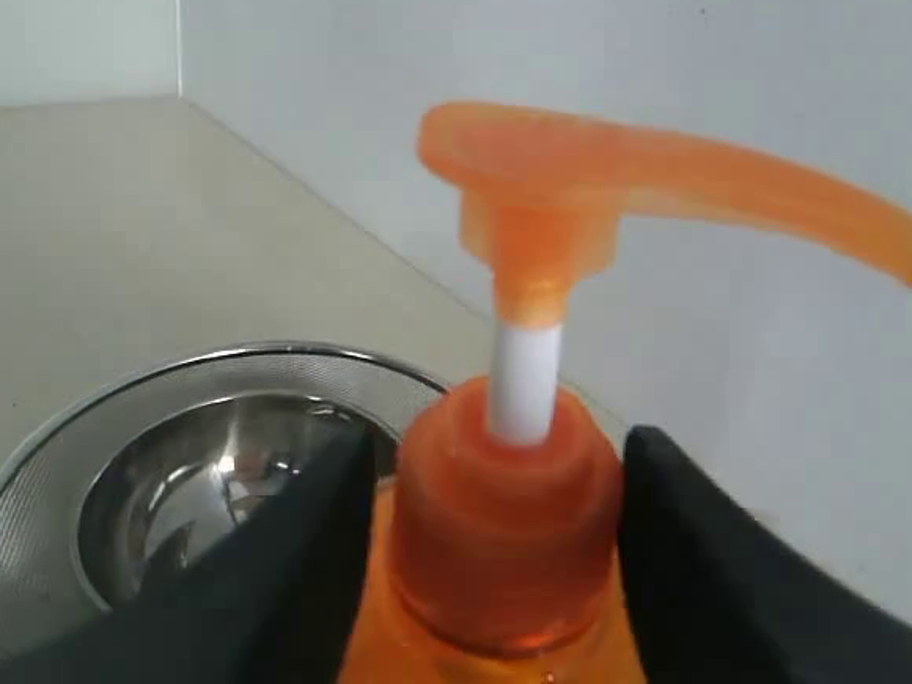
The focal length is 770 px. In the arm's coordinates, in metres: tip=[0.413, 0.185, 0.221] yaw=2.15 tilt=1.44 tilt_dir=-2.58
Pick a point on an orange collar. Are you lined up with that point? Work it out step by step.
Orange collar: at (503, 527)
Going straight down, the gripper lands at: (498, 478)
Gap right in the image ≈ -0.001 m
Gap up in the image ≈ -0.017 m
Image right, in the arm's axes = (cos(yaw), sin(yaw)) = (cos(2.15), sin(2.15)) = (-0.547, 0.837)
Image up, in the arm's axes = (-sin(yaw), cos(yaw)) = (-0.837, -0.547)
Move = gap right × image right + gap up × image up = -0.001 × (-0.547, 0.837) + (-0.017) × (-0.837, -0.547) = (0.015, 0.008) m
Target = tip + move = (0.413, 0.185) + (0.015, 0.008) = (0.428, 0.193) m
Length of the move = √(0.015² + 0.008²) = 0.017 m
Lined up (within 0.02 m)? 0.017 < 0.02, so yes
